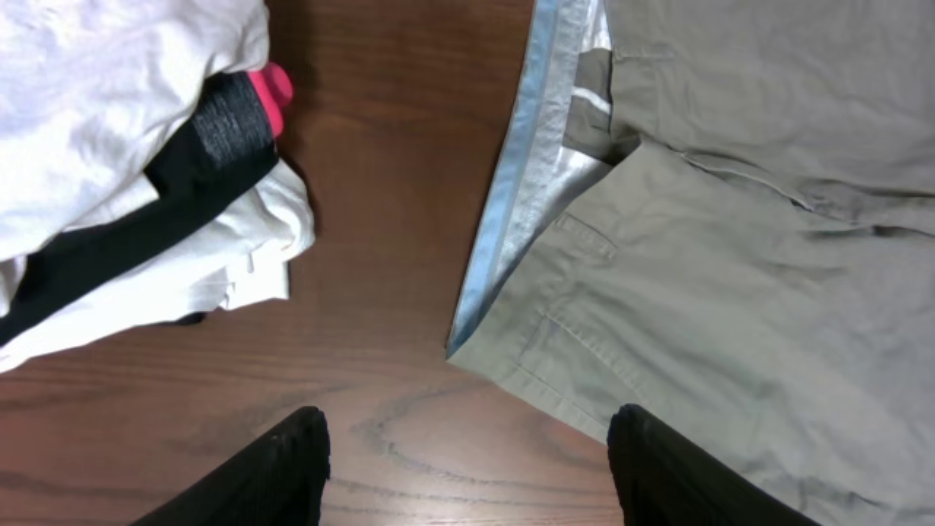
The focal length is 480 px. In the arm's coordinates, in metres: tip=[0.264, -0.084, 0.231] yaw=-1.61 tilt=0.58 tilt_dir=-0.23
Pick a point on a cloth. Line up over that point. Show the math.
Cloth: pixel (108, 63)
Spot straight below the gripper: (426, 346)
Error right in the image ≈ -0.149 m
Error up in the image ≈ 0.132 m
Image right, in the arm's axes = (cos(yaw), sin(yaw)) = (cos(-1.61), sin(-1.61)) = (-0.039, -0.999)
Image up, in the arm's axes = (-sin(yaw), cos(yaw)) = (0.999, -0.039)
Move = error right · image right + error up · image up = -0.149 · (-0.039, -0.999) + 0.132 · (0.999, -0.039) = (0.138, 0.144) m
Goal = tip + move = (0.264, -0.084) + (0.138, 0.144) = (0.402, 0.060) m
Distance to move = √(0.138² + 0.144²) = 0.199 m
Lined up to begin with (within 0.02 m)? 0.199 ≥ 0.02, so no
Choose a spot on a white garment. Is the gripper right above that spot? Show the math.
White garment: pixel (222, 269)
Spot straight below the gripper: (426, 346)
Error right in the image ≈ -0.128 m
Error up in the image ≈ 0.048 m
Image right, in the arm's axes = (cos(yaw), sin(yaw)) = (cos(-1.61), sin(-1.61)) = (-0.039, -0.999)
Image up, in the arm's axes = (-sin(yaw), cos(yaw)) = (0.999, -0.039)
Move = error right · image right + error up · image up = -0.128 · (-0.039, -0.999) + 0.048 · (0.999, -0.039) = (0.053, 0.126) m
Goal = tip + move = (0.264, -0.084) + (0.053, 0.126) = (0.317, 0.042) m
Distance to move = √(0.053² + 0.126²) = 0.137 m
Lined up (within 0.02 m)? 0.137 ≥ 0.02, so no
